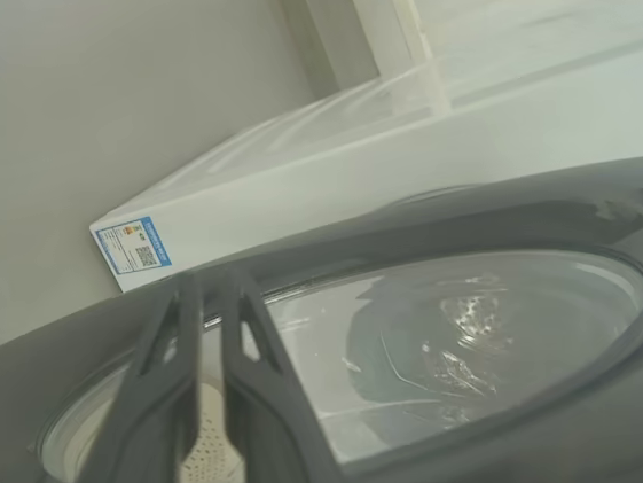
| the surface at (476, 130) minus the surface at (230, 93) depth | -23.1 in |
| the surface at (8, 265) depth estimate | 24.2 in |
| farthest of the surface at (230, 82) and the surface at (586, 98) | the surface at (230, 82) |
